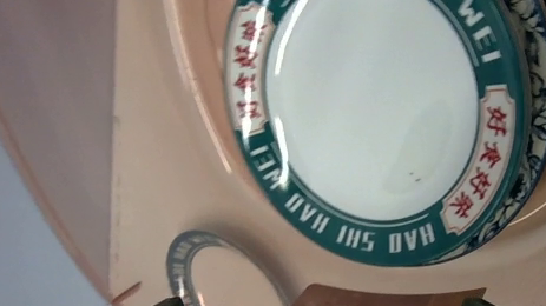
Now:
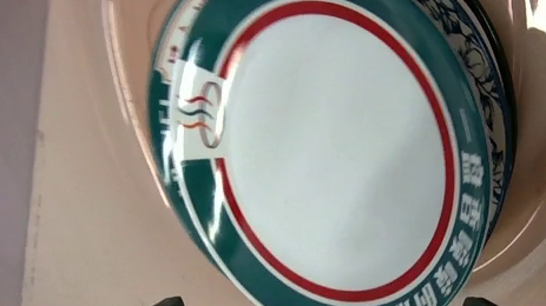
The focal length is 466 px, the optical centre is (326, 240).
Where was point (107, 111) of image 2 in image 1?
[173, 90]
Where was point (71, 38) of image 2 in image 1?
[137, 24]
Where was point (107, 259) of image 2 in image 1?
[181, 230]
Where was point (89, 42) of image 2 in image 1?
[153, 27]
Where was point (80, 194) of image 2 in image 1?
[154, 171]
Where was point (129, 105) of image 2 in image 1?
[192, 82]
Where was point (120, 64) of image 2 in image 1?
[182, 44]
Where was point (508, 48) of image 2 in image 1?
out of view
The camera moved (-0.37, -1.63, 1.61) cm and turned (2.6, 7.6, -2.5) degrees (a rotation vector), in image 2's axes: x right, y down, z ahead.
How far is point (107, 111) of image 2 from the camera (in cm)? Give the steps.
In image 1: (173, 90)
Lens distortion: small
Corrected for the turn = (173, 90) rotated by (-2.6, -7.6, 2.5) degrees = (110, 98)
Shift in y = 98 − 111 = -13 px
Pixels from centre = 98 − 240 = -142 px
Depth = (focal length × move down − pixels from centre × move ahead) ÷ shift = (466 × (-1.63) − (-142) × 1.61) ÷ (-13) = (-759.58 − (-228.62)) ÷ (-13) = -530.96 ÷ (-13) = 40.8 cm
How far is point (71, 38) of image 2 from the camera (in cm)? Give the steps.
In image 1: (137, 24)
Lens distortion: small
Corrected for the turn = (137, 24) rotated by (-2.6, -7.6, 2.5) degrees = (75, 27)
Shift in y = 27 − 38 = -11 px
Pixels from centre = 27 − 240 = -213 px
Depth = (focal length × move down − pixels from centre × move ahead) ÷ shift = (466 × (-1.63) − (-213) × 1.61) ÷ (-11) = (-759.58 − (-342.93)) ÷ (-11) = -416.65 ÷ (-11) = 37.9 cm
